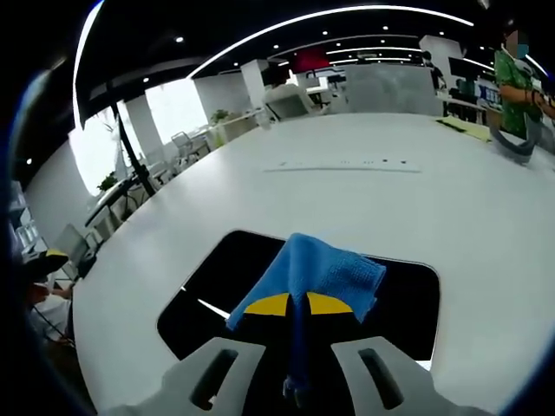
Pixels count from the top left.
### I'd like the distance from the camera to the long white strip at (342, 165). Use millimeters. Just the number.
301

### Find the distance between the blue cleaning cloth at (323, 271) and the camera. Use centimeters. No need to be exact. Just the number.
12

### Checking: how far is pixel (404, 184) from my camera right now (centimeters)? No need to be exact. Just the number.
22

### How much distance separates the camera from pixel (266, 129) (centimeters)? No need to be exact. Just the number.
81

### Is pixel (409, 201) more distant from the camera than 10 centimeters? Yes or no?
Yes.

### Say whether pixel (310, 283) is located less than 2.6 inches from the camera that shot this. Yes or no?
No.

